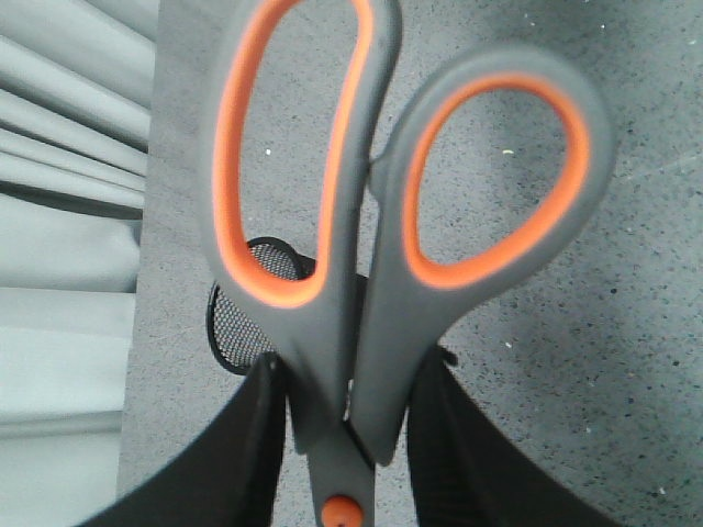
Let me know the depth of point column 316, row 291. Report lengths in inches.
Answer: approx. 4.0 in
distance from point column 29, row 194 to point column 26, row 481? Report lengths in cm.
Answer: approx. 28.9 cm
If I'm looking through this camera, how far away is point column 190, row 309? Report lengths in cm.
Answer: approx. 53.7 cm
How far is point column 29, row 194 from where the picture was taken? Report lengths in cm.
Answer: approx. 58.5 cm
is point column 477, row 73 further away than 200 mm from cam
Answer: no
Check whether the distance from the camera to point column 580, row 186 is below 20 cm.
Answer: yes
